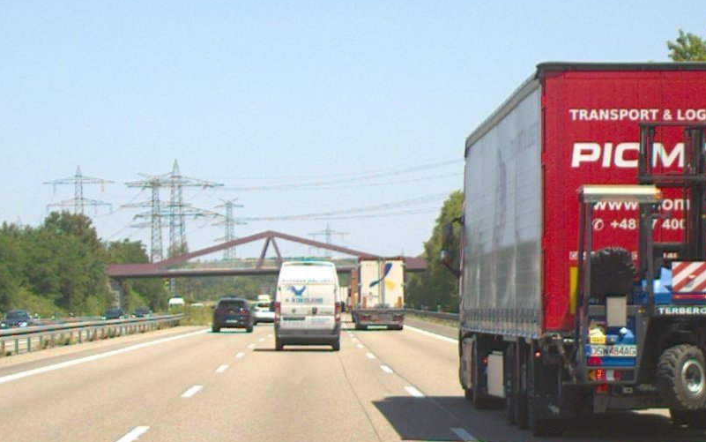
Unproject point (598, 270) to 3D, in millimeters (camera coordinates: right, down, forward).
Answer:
(2478, 496, 30537)

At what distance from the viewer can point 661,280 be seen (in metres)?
30.5

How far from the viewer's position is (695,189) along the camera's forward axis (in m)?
29.7

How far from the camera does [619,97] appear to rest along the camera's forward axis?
1217 inches

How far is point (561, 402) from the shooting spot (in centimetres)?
3451

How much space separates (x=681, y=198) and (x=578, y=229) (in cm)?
124

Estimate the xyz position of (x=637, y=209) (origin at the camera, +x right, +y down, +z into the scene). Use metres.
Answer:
(2.90, -0.11, 30.88)

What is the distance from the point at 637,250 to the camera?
101 feet

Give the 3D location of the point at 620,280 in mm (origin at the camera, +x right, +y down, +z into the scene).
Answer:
(2732, 599, 30867)

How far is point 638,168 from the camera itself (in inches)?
1215

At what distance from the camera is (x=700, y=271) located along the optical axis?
30.5 metres

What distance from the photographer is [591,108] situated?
30.7 meters

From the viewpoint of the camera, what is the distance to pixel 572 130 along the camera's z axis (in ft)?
101
